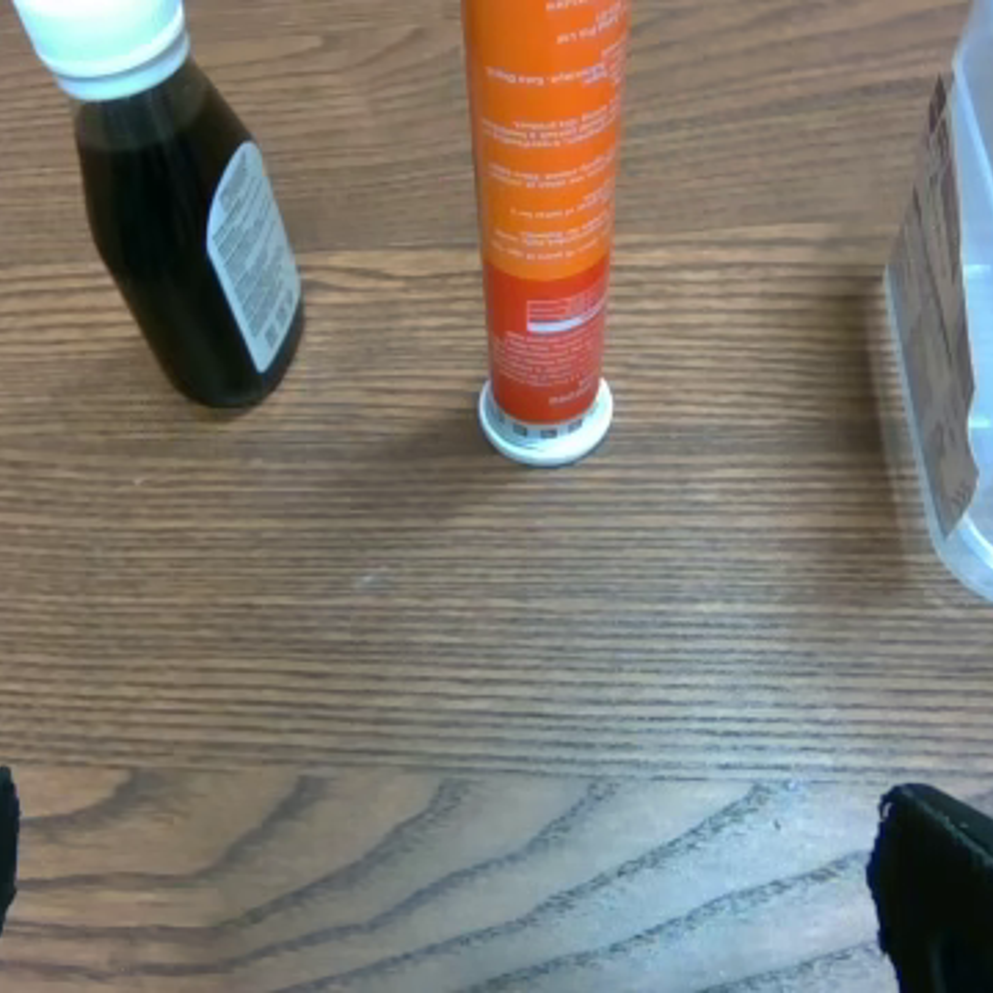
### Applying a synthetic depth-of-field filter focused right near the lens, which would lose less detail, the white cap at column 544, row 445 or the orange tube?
The orange tube.

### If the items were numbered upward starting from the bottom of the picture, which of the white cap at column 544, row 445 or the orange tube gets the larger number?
The orange tube.

